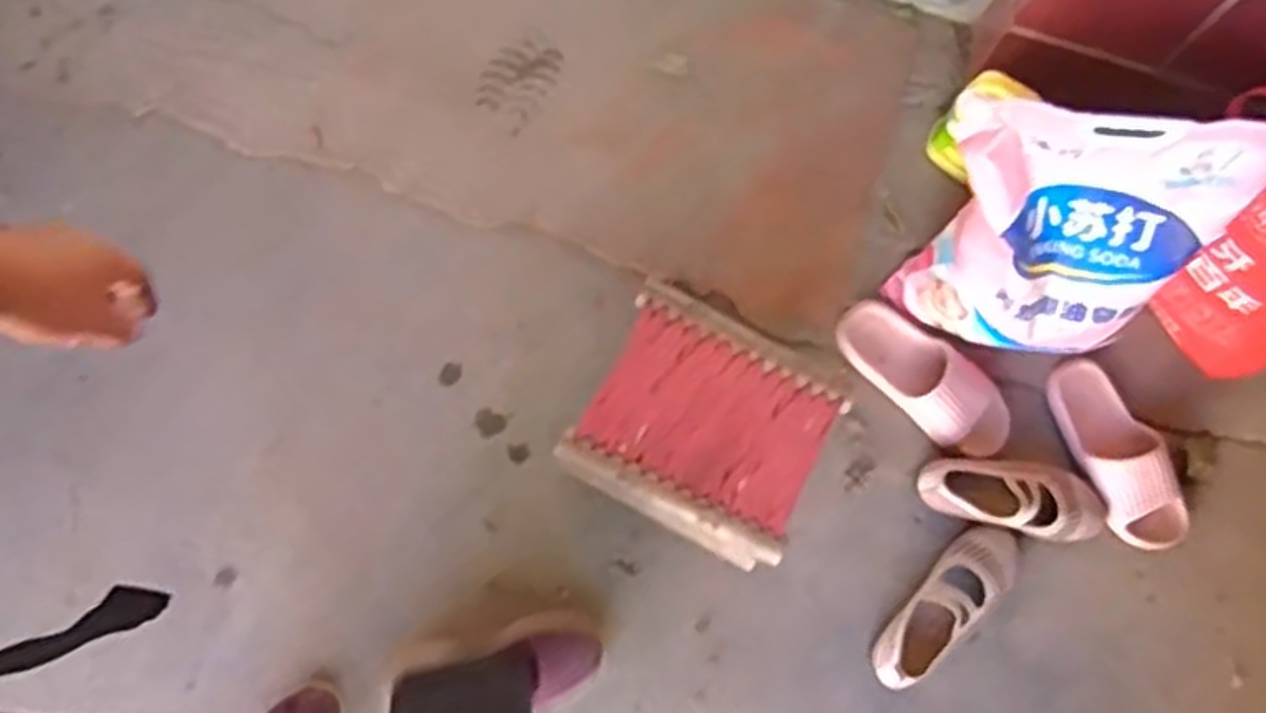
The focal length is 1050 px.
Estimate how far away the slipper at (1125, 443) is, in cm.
137.6
